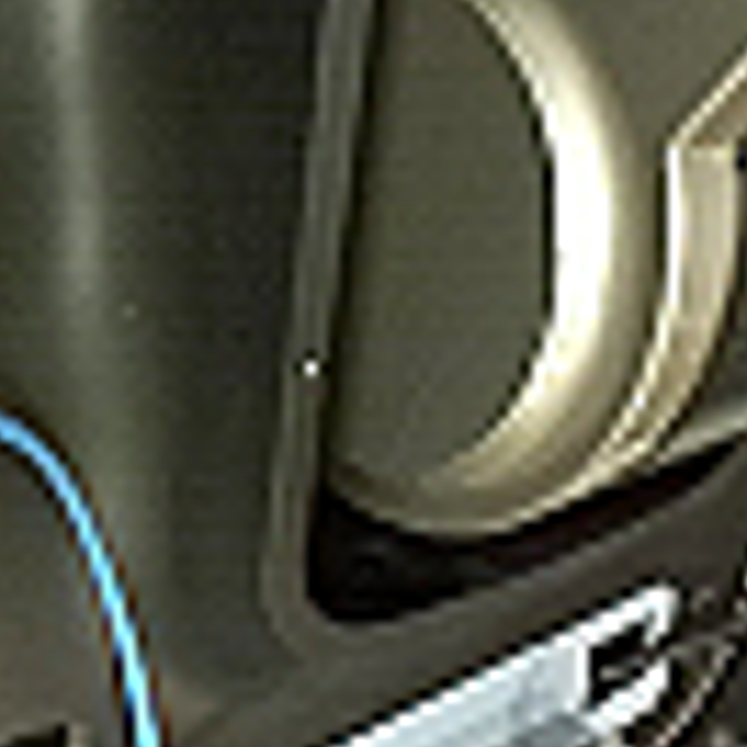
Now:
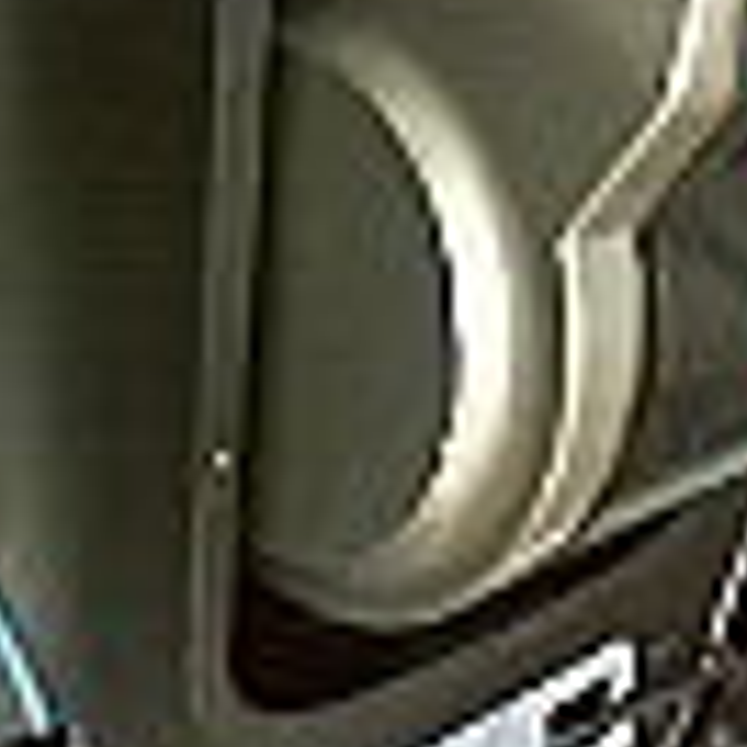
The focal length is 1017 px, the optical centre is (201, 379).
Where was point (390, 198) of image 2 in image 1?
[494, 112]
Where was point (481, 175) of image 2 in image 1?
[591, 85]
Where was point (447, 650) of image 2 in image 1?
[502, 575]
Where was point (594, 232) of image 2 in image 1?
[703, 139]
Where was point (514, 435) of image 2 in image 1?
[609, 341]
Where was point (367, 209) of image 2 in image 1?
[471, 121]
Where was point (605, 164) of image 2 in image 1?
[718, 72]
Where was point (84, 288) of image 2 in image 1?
[183, 198]
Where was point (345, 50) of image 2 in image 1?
out of view
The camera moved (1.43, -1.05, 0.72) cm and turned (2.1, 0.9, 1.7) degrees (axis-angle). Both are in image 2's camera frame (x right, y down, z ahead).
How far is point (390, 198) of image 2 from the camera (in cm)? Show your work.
In image 1: (494, 112)
Lens distortion: small
Without the rotation = (494, 112) rotated by (-2.1, -0.9, -1.7) degrees = (467, 144)
Disparity in x = 467 - 390 = 77 px
Pixels from centre = 467 - 201 = 266 px
Depth = (focal length * move right - pixels from centre * move ahead) / disparity = (1017 * 1.43 - 266 * 0.72) / 77 = (1454.31 - 191.52) / 77 = 1262.79 / 77 = 16.4 cm
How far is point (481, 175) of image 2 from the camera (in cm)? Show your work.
In image 1: (591, 85)
Lens distortion: small
Without the rotation = (591, 85) rotated by (-2.1, -0.9, -1.7) degrees = (561, 116)
Disparity in x = 561 - 481 = 80 px
Pixels from centre = 561 - 201 = 360 px
Depth = (focal length * move right - pixels from centre * move ahead) / disparity = (1017 * 1.43 - 360 * 0.72) / 80 = (1454.31 - 259.2) / 80 = 1195.11 / 80 = 14.9 cm
